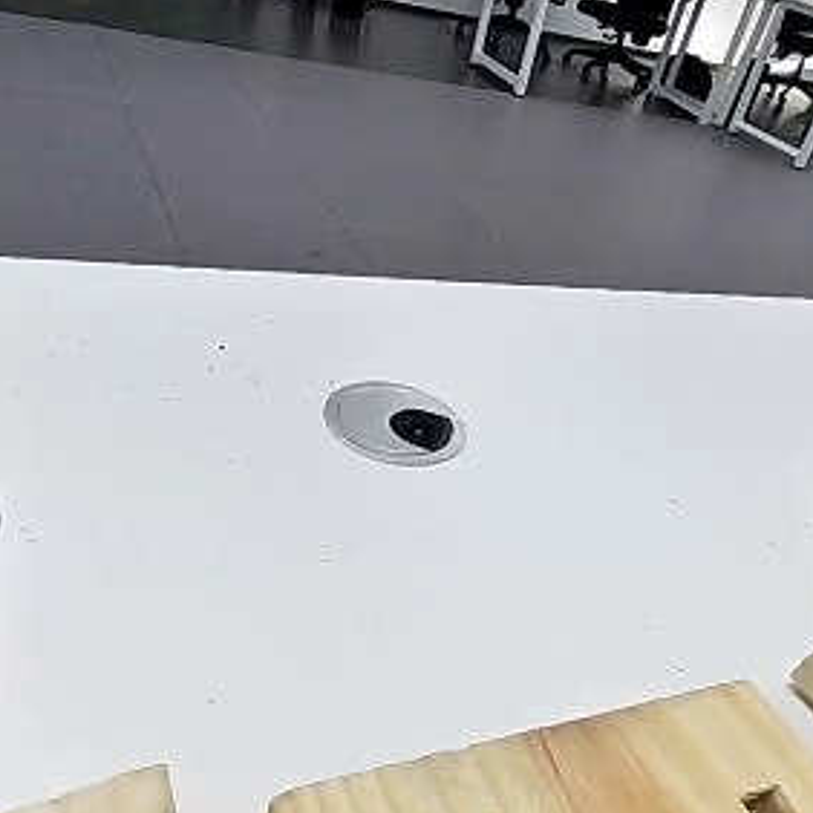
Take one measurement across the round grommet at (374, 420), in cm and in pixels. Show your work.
Actual size ≈ 6.0 cm
Edge pixels: (323, 412), (465, 436)
Size in the image = √((465 − 323)² + (436 − 412)²) = 144 px
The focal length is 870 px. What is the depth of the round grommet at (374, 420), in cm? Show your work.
Distance from the camera = focal length × actual size / size in the image = 870 × 6.0 / 144 = 36.2 cm
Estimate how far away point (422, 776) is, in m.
0.19
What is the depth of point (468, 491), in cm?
33.9
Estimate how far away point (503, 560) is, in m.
0.31
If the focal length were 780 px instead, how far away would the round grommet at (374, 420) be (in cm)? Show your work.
Distance from the camera = focal length × actual size / size in the image = 780 × 6.0 / 144 = 32.5 cm
